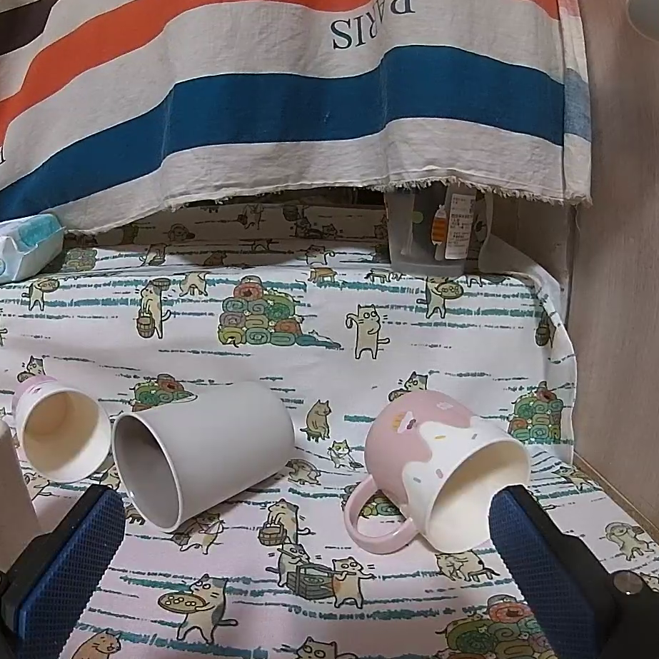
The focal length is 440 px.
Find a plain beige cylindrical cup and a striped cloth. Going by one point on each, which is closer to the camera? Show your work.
Plain beige cylindrical cup: pixel (183, 457), depth: about 24.3 cm
Striped cloth: pixel (103, 54), depth: about 33.8 cm
Depths: 24.3 < 33.8
Closer to the camera: plain beige cylindrical cup
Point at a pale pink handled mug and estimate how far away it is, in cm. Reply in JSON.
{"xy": [437, 460], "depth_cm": 23.4}
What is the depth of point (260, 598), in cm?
21.2
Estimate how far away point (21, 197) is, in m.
0.43
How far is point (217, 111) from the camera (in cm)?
31.6
